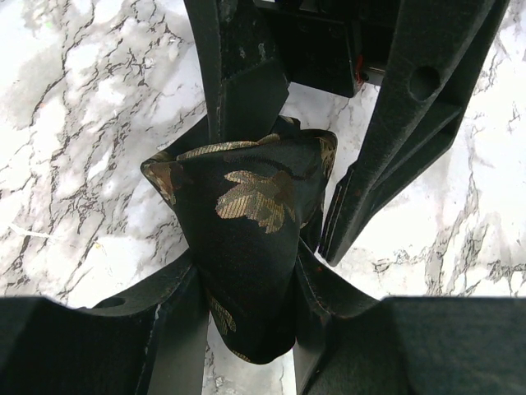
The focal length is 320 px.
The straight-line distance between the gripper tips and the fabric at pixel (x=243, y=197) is 6.0 cm.
